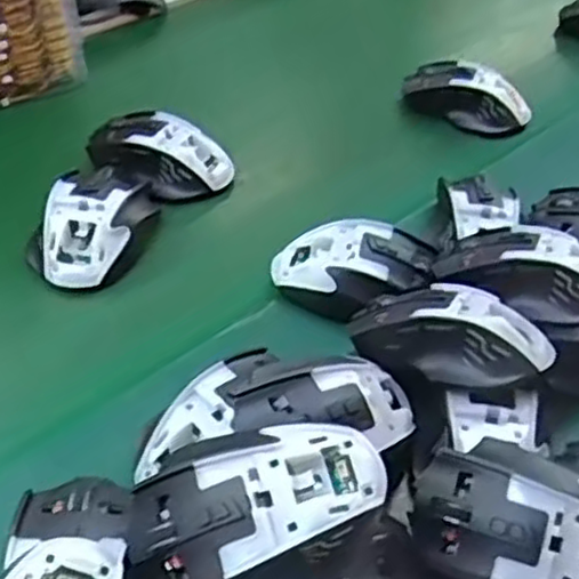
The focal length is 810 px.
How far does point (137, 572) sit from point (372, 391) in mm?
148

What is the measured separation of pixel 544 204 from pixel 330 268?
199mm

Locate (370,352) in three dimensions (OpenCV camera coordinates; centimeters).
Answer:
(4.7, 3.7, 47.0)

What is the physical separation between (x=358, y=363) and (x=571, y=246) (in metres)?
0.168

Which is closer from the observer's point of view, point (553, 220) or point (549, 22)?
point (553, 220)

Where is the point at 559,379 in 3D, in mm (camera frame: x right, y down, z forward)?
(168, 56, 498)

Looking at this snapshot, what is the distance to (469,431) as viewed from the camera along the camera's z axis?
1.409 ft

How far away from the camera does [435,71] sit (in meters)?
0.754

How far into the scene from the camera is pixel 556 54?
919 mm

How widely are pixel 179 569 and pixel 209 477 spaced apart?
0.043m

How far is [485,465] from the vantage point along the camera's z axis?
392mm

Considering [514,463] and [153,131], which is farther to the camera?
[153,131]

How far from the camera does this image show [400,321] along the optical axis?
45.4cm

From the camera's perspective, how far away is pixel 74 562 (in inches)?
13.53

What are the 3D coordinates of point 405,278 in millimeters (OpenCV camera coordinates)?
(77, -7, 530)

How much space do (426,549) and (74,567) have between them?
0.547 feet

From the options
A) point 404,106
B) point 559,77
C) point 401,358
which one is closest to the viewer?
point 401,358

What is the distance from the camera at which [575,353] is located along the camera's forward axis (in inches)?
19.27

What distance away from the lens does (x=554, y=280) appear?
479 millimetres

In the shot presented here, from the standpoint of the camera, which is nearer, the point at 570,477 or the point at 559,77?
the point at 570,477

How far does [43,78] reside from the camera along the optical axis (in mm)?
749

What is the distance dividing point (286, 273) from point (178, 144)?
16.2cm

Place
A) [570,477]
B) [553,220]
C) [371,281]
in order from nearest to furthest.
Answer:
[570,477]
[371,281]
[553,220]
